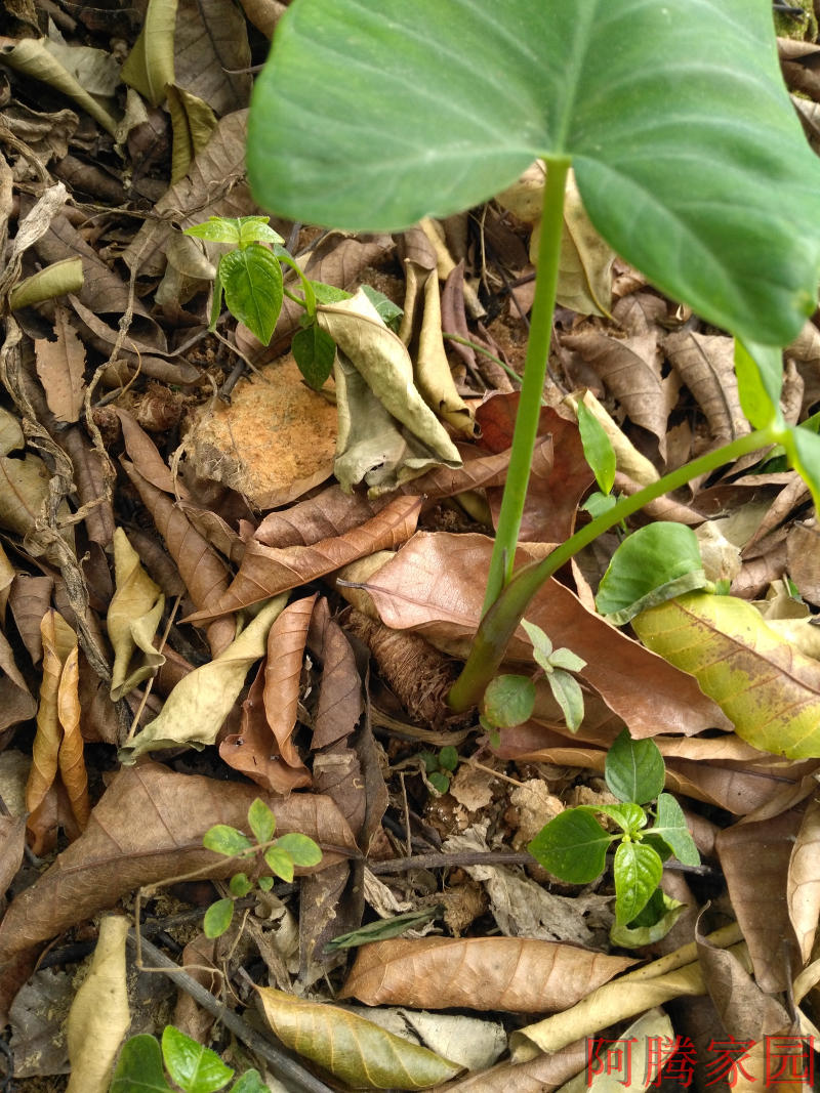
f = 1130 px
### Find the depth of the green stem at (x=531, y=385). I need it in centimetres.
About 35.2 cm

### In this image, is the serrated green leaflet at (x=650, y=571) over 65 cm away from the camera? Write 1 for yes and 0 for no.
0

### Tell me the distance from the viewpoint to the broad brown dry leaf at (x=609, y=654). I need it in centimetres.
About 44.5 cm

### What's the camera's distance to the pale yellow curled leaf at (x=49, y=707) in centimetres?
About 43.9 cm

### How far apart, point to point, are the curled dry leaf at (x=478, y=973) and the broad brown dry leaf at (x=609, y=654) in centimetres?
About 13.1 cm

